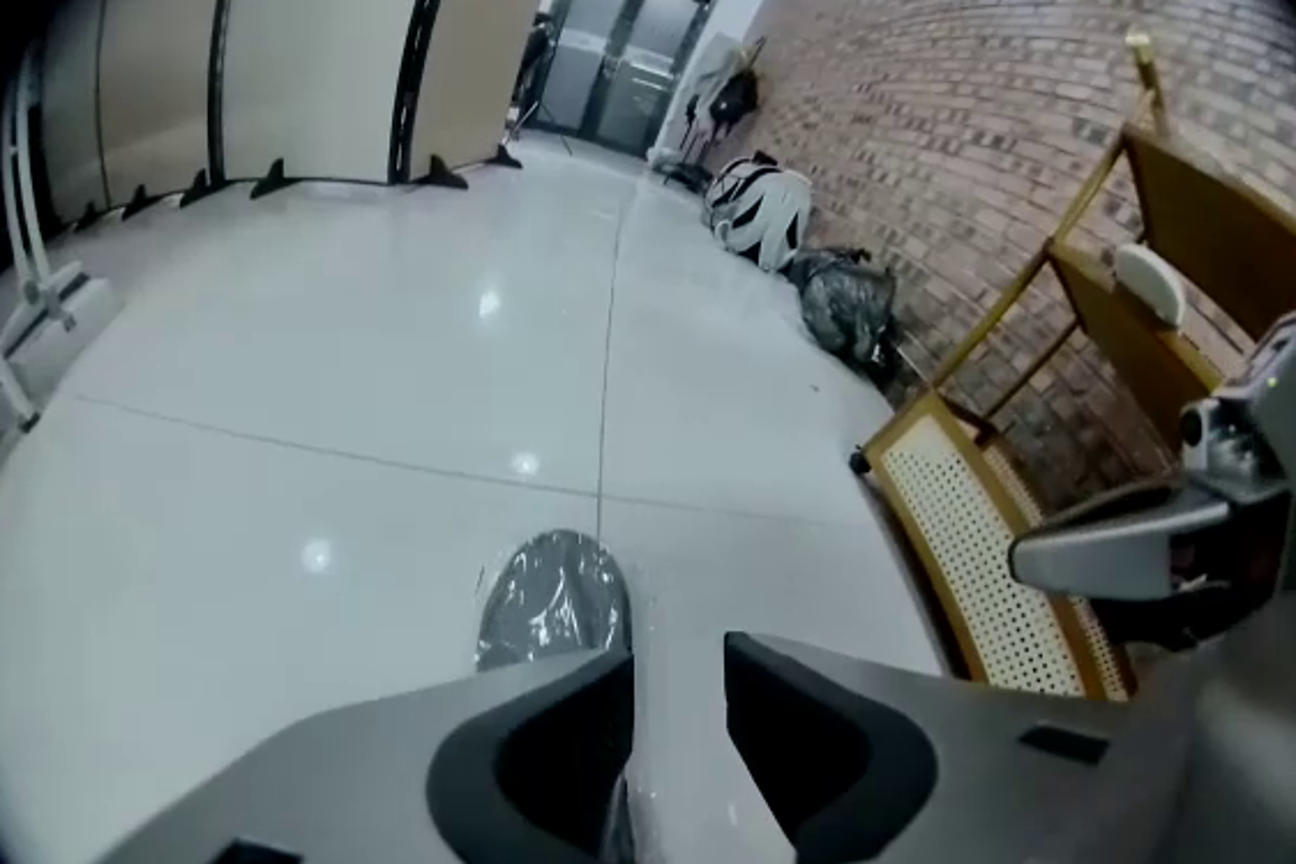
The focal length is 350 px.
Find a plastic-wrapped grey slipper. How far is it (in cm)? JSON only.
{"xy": [559, 600], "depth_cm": 23.2}
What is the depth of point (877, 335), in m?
0.826
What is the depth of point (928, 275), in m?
0.785
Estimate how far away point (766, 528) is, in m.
0.400
